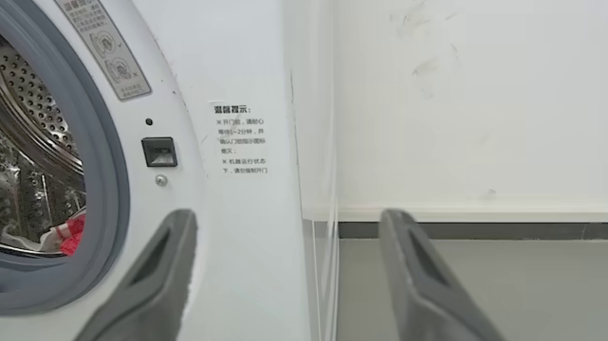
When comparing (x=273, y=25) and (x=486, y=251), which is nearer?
(x=273, y=25)

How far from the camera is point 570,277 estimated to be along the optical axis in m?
0.868

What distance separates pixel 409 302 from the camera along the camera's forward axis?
0.292ft

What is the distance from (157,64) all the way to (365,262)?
0.735 metres

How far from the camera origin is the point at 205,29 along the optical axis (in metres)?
0.263

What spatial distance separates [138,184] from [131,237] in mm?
52

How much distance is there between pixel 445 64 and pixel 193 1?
0.663m

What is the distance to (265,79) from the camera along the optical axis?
27.3cm

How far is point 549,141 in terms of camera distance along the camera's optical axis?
87.8 centimetres

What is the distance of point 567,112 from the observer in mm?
849

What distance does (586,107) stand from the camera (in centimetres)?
84.1

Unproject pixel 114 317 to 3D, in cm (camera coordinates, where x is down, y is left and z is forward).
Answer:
(2.5, 3.2, 7.7)

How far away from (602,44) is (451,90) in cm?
24.3

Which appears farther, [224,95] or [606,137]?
[606,137]

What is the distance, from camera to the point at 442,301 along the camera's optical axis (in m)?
0.084

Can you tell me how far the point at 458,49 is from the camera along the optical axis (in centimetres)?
82.5

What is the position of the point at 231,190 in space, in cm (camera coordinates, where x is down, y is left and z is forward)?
(1.3, 4.8, 30.9)

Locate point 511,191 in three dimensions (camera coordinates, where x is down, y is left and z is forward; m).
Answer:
(0.041, -0.404, 0.933)

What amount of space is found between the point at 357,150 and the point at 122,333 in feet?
2.865

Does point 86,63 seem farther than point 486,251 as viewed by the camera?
No

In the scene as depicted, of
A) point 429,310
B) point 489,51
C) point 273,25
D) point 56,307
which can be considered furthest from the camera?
point 489,51

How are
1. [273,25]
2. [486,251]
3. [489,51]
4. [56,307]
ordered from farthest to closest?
[486,251], [489,51], [56,307], [273,25]

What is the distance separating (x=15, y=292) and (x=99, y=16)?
27.8 cm
